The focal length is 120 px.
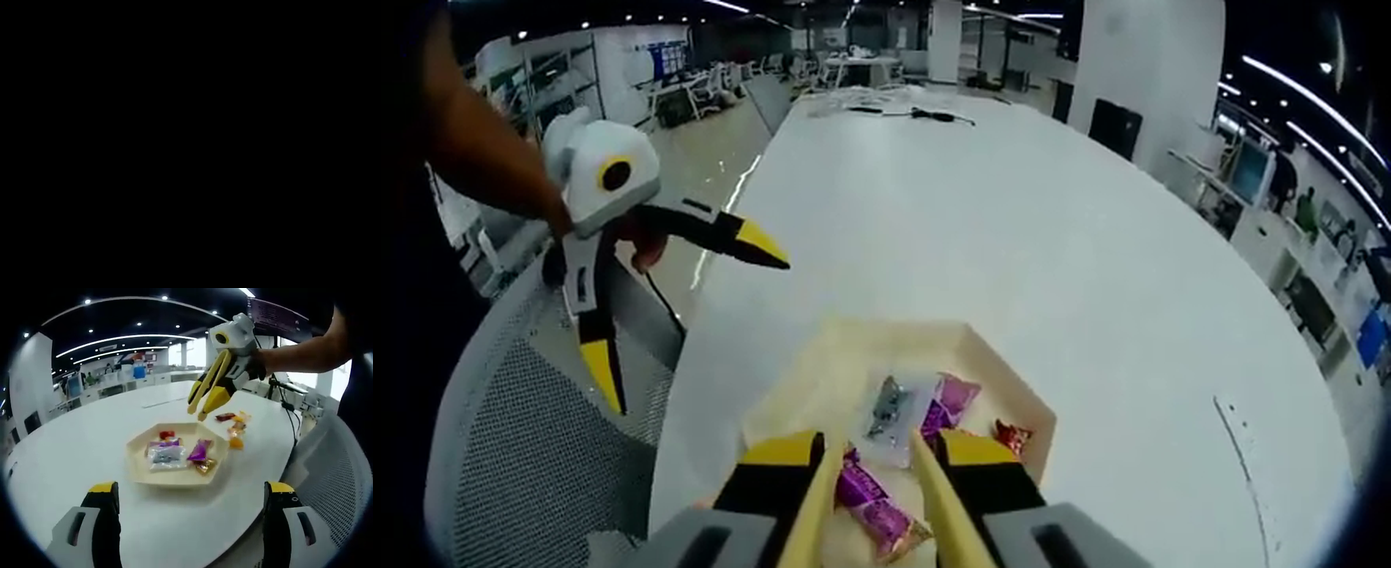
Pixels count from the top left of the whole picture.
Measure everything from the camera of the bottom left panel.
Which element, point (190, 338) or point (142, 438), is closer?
point (142, 438)

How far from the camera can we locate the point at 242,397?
2.375 ft

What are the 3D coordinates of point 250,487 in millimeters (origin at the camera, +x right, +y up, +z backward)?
(107, -103, -184)

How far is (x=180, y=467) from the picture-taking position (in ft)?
0.73

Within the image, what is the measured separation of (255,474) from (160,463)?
0.622ft

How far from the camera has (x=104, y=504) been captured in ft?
0.20

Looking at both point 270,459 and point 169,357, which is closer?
point 270,459

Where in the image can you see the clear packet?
(165, 456)

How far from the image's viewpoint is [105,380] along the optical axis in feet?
5.78

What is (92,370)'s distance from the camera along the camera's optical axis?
4141 millimetres

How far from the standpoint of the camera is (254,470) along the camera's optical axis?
0.718ft

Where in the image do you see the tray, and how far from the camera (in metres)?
(135, 457), 0.245 metres

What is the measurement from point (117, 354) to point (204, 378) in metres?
7.09

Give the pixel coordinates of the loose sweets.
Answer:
(234,428)

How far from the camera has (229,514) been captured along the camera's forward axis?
5.71 inches

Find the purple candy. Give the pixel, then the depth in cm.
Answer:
(200,450), 24.4 cm

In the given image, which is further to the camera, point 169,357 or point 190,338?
point 169,357

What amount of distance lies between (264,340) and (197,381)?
5099mm

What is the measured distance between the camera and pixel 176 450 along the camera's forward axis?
25.0 cm

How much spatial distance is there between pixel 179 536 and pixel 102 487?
0.385 ft

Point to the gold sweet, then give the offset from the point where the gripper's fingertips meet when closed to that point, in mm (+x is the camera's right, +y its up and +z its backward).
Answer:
[204,465], offset (30, -16, -98)

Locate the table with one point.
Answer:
[70,451]

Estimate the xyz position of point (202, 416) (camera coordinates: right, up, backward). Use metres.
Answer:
(0.019, 0.023, -0.195)
